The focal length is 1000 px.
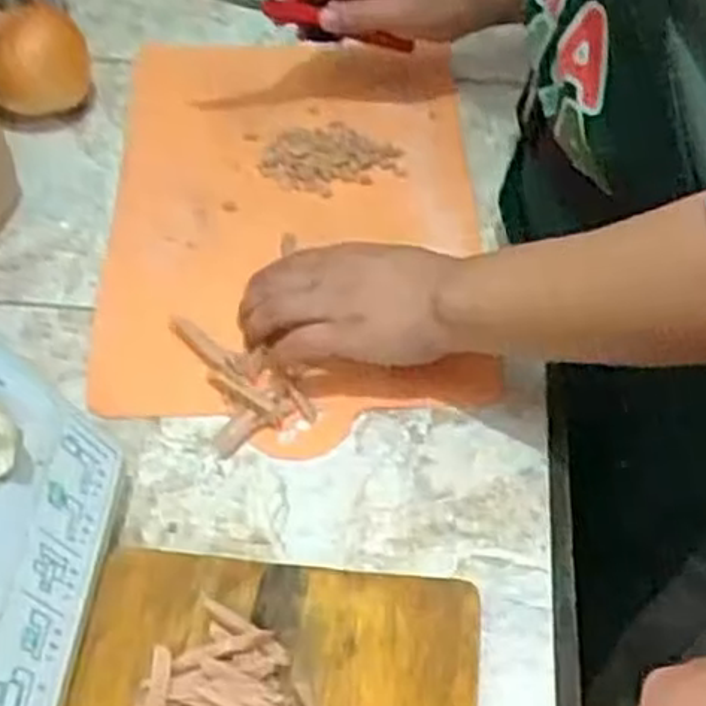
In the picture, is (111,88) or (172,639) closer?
(172,639)

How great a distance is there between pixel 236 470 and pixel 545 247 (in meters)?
0.21

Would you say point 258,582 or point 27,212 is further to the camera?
point 27,212

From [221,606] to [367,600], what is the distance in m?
0.07

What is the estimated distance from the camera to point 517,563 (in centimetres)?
51.0

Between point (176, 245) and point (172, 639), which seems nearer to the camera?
point (172, 639)

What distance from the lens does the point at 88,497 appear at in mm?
487

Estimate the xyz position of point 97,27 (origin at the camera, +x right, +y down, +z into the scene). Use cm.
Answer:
(-21.5, -27.4, 85.9)

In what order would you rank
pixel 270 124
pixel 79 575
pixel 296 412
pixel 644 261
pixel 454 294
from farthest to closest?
1. pixel 270 124
2. pixel 296 412
3. pixel 454 294
4. pixel 79 575
5. pixel 644 261

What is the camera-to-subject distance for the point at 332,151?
71.3cm

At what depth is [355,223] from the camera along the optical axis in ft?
2.20

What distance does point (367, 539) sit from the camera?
1.711 feet

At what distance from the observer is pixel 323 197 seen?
695mm

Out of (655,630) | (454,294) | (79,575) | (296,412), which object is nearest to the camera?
(79,575)

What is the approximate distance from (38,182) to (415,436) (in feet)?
1.08

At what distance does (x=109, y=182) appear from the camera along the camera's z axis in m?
0.71

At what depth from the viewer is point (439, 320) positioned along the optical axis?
0.52 m

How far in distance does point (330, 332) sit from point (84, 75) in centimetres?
36.0

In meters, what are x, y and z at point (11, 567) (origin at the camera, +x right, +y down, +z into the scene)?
(-0.148, 0.093, 0.433)

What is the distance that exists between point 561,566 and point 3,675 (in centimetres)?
27.3

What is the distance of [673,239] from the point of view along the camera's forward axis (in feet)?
1.35

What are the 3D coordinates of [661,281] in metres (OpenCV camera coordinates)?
(0.127, -0.029, 0.412)

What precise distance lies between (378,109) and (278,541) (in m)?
0.36
